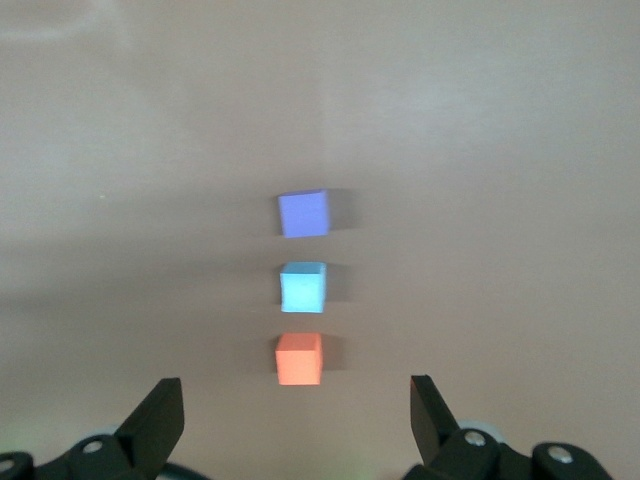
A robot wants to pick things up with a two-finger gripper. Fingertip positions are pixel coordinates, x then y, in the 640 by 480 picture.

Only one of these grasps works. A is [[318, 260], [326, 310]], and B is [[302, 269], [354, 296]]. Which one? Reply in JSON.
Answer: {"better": "A", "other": "finger_hits_object"}

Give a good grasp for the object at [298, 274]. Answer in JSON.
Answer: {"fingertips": [[280, 286], [330, 286]]}

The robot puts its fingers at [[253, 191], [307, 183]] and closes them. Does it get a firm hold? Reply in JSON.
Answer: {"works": false, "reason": "slips"}

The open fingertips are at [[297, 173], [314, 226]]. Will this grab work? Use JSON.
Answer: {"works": false, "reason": "finger_hits_object"}

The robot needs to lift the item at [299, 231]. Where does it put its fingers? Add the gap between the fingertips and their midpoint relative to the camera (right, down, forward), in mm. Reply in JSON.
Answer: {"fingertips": [[280, 214], [335, 209]], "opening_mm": 83, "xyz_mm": [-22, -44, 578]}

